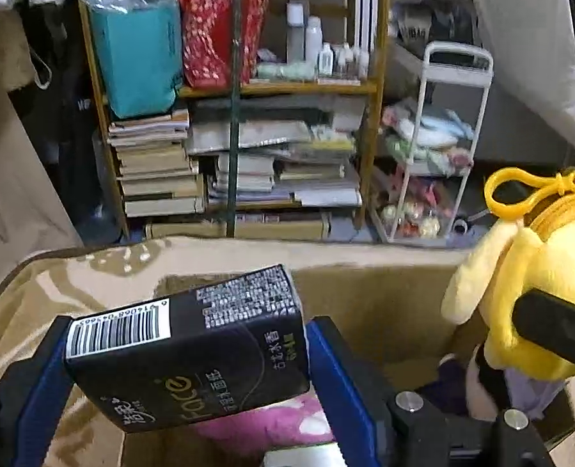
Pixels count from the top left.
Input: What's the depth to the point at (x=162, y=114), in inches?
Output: 33.6 inches
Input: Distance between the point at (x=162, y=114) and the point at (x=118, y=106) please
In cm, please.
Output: 10.8 centimetres
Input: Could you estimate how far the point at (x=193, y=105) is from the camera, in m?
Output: 0.894 metres
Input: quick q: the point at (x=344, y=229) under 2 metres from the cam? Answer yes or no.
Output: yes
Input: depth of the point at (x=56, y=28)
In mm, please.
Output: 771 millimetres
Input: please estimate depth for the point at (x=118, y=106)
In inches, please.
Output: 30.9 inches
